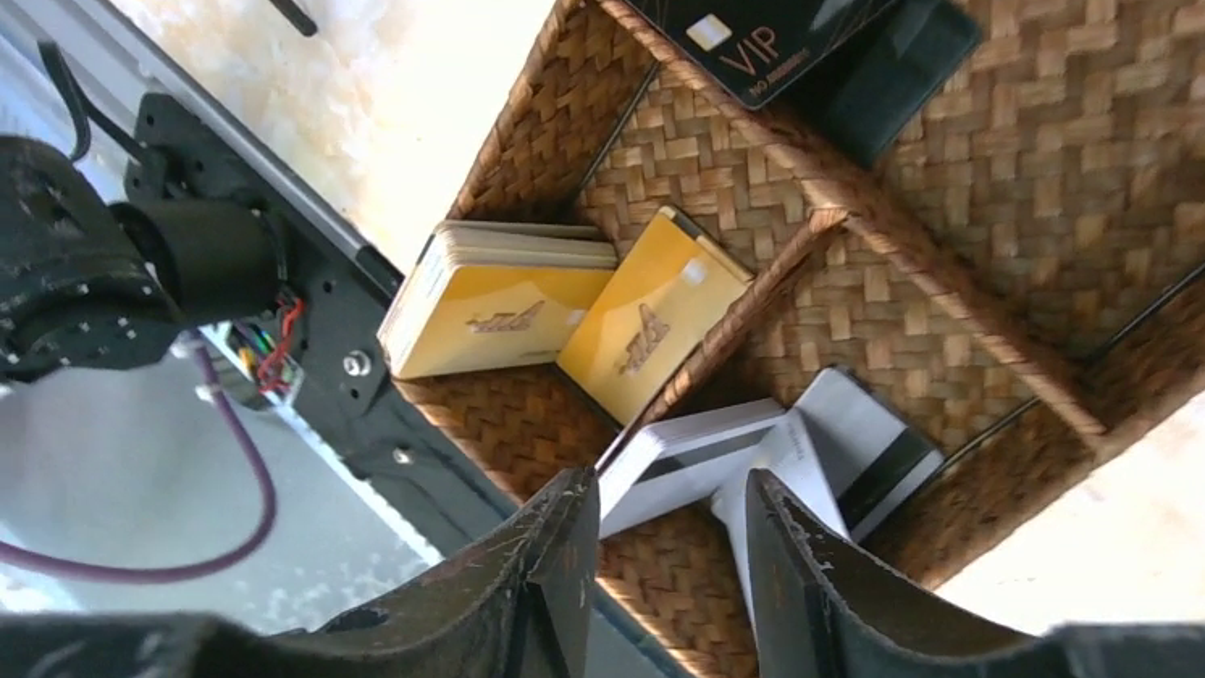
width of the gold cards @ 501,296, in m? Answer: 0.085 meters.
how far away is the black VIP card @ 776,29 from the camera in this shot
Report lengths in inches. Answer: 7.8 inches.
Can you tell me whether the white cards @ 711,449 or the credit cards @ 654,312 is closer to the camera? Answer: The white cards.
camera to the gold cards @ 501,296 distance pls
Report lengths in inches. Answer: 9.9 inches.
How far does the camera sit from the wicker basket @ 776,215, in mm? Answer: 265 millimeters.
